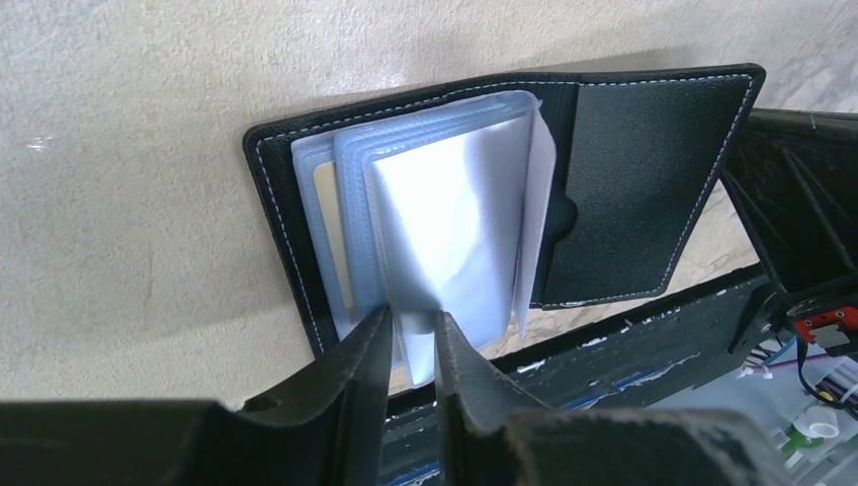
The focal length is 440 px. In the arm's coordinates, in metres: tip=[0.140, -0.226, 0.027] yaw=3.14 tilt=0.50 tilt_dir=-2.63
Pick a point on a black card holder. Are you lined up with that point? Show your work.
Black card holder: pixel (648, 172)
Going straight down, the gripper lands at: (406, 308)
Error right in the image ≈ 0.088 m
Error up in the image ≈ 0.040 m
Image right, in the arm's axes = (cos(yaw), sin(yaw)) = (cos(3.14), sin(3.14)) = (-1.000, 0.002)
Image up, in the arm's axes = (-sin(yaw), cos(yaw)) = (-0.002, -1.000)
Move = error right × image right + error up × image up = 0.088 × (-1.000, 0.002) + 0.040 × (-0.002, -1.000) = (-0.088, -0.040) m
New position = tip + move = (0.140, -0.226) + (-0.088, -0.040) = (0.052, -0.266) m
Distance to move = √((-0.088)² + (-0.040)²) = 0.097 m
Lined up (within 0.02 m)? 0.097 ≥ 0.02, so no
